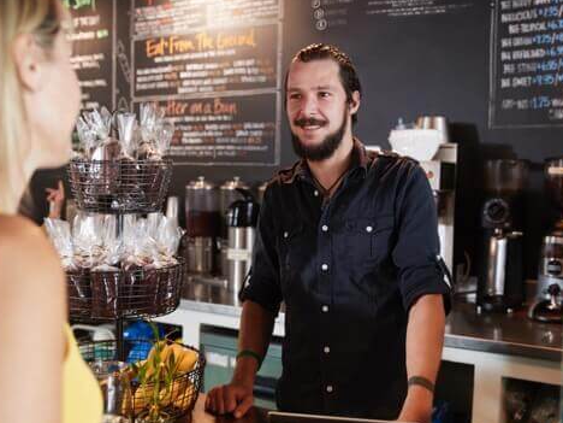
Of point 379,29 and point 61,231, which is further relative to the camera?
point 379,29

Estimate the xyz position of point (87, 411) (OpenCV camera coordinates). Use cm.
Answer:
(-21, 22, 73)

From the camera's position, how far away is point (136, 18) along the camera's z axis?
4057 millimetres

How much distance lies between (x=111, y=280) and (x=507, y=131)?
82.3 inches

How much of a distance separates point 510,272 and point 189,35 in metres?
2.24

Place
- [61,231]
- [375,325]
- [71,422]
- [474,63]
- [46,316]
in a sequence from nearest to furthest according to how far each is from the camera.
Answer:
[46,316] → [71,422] → [61,231] → [375,325] → [474,63]

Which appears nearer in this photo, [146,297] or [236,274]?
[146,297]

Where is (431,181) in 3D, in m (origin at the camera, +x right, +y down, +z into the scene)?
(0.59, -0.12, 2.65)

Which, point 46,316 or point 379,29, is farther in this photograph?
point 379,29

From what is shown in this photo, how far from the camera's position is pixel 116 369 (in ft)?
3.57

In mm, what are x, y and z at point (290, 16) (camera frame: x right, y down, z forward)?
(46, -997, 3474)

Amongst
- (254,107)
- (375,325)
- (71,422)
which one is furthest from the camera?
(254,107)

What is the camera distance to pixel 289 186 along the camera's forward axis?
200 cm

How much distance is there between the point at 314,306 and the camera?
1868 mm

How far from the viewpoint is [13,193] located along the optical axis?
2.27 ft

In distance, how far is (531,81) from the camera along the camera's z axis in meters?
2.85

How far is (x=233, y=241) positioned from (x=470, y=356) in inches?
48.5

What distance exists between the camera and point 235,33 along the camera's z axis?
3676mm

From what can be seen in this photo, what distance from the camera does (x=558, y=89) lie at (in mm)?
2790

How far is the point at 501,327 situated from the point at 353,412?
0.82 metres

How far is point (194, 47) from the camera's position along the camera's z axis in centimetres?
384

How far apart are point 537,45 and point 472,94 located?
325 millimetres

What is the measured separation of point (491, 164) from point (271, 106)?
1.26 meters
